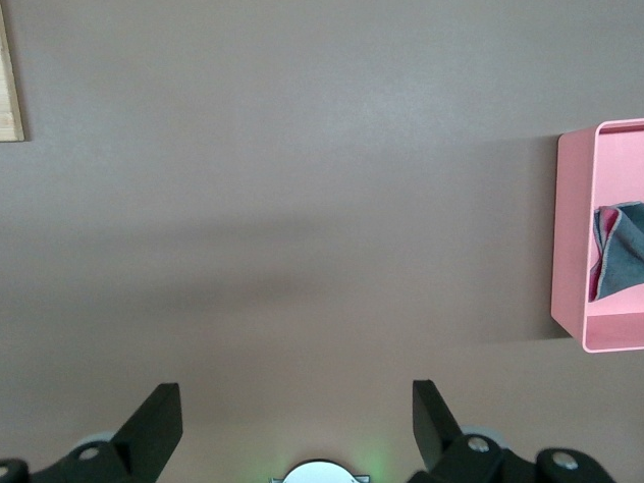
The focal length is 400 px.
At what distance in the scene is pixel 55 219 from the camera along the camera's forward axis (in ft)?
2.084

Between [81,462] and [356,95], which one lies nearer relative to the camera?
[81,462]

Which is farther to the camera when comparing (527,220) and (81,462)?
(527,220)

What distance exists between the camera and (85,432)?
0.719 metres

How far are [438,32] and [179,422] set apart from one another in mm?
599

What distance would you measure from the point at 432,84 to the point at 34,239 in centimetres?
67.8

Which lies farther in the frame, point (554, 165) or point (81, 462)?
point (554, 165)

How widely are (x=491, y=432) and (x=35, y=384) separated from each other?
823 mm

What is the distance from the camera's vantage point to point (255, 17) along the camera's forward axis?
566mm

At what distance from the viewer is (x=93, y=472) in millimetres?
96

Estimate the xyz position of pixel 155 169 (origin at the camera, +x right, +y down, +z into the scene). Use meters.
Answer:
(-0.260, -0.112, 0.615)

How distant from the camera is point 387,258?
63.7 centimetres

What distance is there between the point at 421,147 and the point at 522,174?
0.163 metres

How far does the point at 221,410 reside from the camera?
0.703 metres

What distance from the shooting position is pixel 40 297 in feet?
2.179

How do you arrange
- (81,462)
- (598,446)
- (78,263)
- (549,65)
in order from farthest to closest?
1. (598,446)
2. (78,263)
3. (549,65)
4. (81,462)

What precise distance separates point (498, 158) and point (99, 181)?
62.3cm

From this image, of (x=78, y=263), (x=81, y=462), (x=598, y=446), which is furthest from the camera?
(x=598, y=446)

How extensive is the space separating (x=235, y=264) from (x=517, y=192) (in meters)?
0.460

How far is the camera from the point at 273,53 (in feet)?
1.889

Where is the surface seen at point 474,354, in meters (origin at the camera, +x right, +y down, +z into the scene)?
(0.261, 0.193, 0.669)

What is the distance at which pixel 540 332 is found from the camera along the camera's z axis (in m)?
0.658

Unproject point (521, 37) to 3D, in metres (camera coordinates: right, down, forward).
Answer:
(0.287, -0.295, 0.563)
